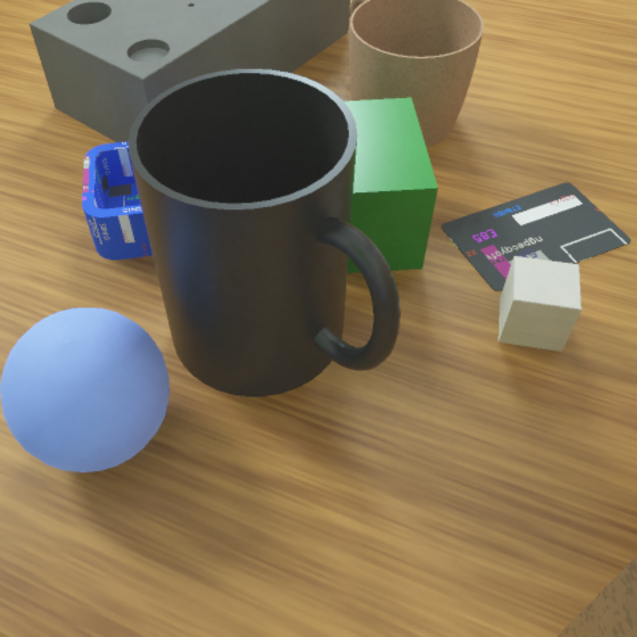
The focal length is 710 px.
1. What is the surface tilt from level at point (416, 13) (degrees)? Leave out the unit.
89
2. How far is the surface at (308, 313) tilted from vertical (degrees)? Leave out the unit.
0
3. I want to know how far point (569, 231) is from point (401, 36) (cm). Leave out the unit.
17
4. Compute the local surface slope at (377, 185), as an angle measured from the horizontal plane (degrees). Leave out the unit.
2
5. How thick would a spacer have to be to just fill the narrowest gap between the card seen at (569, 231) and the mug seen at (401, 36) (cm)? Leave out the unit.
6
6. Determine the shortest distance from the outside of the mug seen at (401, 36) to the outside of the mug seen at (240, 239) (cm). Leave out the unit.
11
